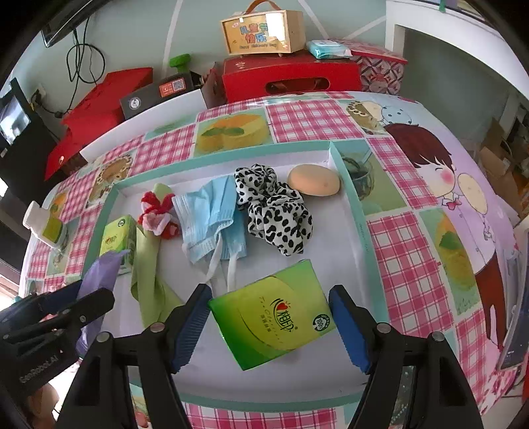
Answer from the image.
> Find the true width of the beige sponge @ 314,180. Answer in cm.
Around 4.9 cm
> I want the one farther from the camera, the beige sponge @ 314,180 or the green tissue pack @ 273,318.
The beige sponge
